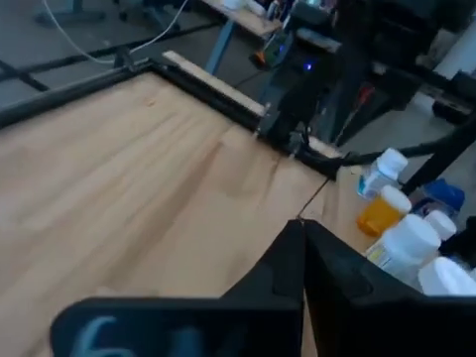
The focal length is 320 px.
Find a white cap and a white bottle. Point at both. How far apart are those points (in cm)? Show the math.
White cap: at (448, 229), depth ≈ 41.4 cm
White bottle: at (381, 175), depth ≈ 50.4 cm
Gap across the image ≈ 9.3 cm
Depth gap = 50.4 - 41.4 = 9.0 cm
Straight-line distance = sqrt(gap across the image^2 + depth gap^2) = sqrt(9.3^2 + 9.0^2) = 12.9 cm
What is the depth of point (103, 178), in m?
0.494
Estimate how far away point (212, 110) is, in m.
0.822
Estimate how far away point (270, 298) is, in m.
0.058
